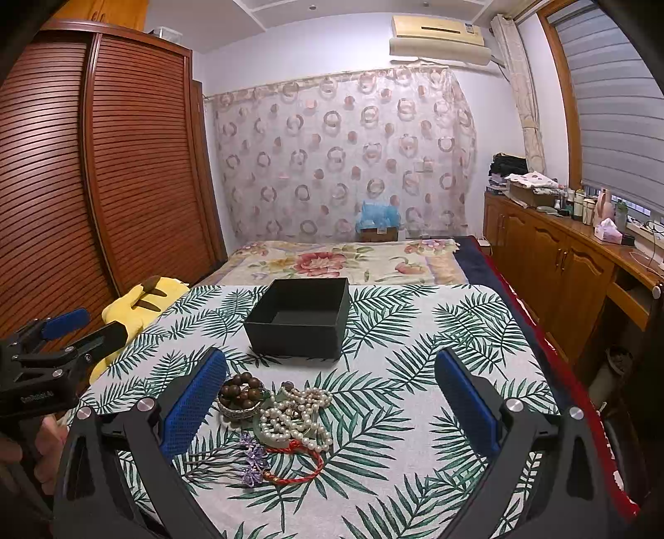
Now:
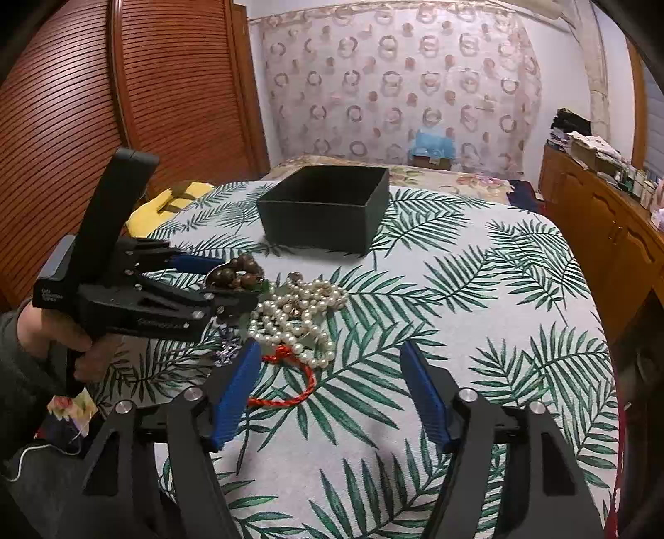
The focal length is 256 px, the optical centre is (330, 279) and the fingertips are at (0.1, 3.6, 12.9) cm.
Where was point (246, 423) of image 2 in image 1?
[279, 497]
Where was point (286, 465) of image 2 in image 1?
[316, 519]
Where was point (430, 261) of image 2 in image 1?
[390, 355]
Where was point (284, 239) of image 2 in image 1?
[270, 351]
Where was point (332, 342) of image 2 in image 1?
[328, 431]
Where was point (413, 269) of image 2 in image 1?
[377, 365]
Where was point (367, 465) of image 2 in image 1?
[373, 506]
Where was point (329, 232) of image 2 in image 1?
[307, 346]
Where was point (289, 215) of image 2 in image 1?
[273, 334]
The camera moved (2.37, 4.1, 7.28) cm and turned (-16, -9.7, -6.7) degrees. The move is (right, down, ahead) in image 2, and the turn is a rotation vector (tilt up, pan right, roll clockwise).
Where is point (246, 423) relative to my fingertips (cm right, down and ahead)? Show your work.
In image 1: (279, 497)
Lens distortion: too large to triangulate
Depth ≈ 14.6 cm
Right of the camera ≈ -5.7 cm
Down from the camera ≈ 9.6 cm
From the fingertips = (right, down, depth) − fingertips = (-5.7, 9.6, 14.6) − (0.1, 3.6, 12.9) = (-5.8, 6.0, 1.7) cm
Between the fingers? no
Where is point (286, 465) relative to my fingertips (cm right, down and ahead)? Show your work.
In image 1: (316, 519)
Lens distortion: too large to triangulate
Depth ≈ 12.3 cm
Right of the camera ≈ -2.7 cm
Down from the camera ≈ 11.3 cm
From the fingertips = (right, down, depth) − fingertips = (-2.7, 11.3, 12.3) − (0.1, 3.6, 12.9) = (-2.8, 7.7, -0.6) cm
Between the fingers? no
